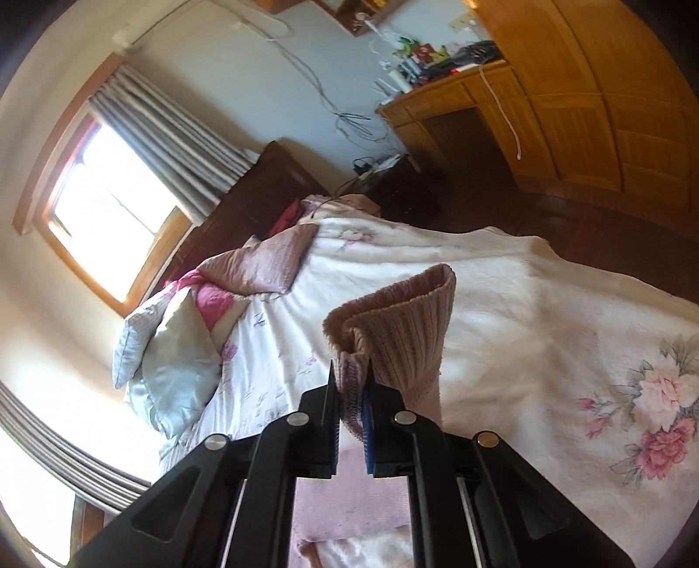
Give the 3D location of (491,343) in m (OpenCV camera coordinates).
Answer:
(0.179, 0.058, 0.302)

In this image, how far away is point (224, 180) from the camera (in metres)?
1.440

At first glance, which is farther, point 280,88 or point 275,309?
point 280,88

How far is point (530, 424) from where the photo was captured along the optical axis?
0.210 m

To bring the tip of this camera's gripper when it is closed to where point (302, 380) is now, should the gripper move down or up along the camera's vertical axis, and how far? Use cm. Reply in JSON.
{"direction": "down", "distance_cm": 13.7}

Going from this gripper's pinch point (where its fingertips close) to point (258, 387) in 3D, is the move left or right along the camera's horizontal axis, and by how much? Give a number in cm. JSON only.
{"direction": "left", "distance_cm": 24.4}

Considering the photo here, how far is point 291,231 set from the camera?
1108 millimetres

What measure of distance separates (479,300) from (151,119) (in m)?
1.982

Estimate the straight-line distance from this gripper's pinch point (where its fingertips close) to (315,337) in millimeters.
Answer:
500

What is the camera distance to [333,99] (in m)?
1.567

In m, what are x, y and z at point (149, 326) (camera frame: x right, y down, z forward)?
(-0.867, 0.126, 0.927)

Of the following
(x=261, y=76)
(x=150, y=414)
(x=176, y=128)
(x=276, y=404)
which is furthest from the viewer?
(x=261, y=76)

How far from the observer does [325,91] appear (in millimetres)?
1524

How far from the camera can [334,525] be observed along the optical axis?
0.899 ft

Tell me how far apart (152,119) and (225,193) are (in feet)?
2.573

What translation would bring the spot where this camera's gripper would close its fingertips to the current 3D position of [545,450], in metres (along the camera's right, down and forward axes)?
(0.195, 0.117, 0.053)

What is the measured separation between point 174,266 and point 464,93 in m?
2.030

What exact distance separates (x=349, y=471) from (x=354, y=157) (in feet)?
6.346

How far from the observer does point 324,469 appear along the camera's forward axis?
0.065 metres

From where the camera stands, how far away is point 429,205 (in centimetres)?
162.5

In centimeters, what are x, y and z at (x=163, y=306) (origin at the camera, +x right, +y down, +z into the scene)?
(-90.7, 4.6, 108.2)

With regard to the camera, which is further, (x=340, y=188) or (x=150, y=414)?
(x=340, y=188)

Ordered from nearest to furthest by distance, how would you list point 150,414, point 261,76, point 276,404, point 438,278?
point 438,278 → point 276,404 → point 150,414 → point 261,76

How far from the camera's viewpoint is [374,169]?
1662mm

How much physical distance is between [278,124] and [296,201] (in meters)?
0.665

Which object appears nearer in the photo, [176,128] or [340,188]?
[176,128]

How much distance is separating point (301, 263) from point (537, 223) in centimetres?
111.4
